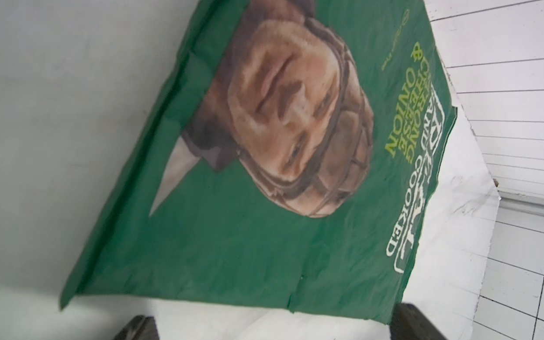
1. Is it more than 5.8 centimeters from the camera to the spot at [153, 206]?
yes
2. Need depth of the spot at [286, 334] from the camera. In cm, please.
Estimated at 15.9 centimeters.
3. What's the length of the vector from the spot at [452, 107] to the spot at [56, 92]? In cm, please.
They're about 30.4 centimeters apart.
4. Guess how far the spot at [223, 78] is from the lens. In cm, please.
Close to 9.4 centimeters.
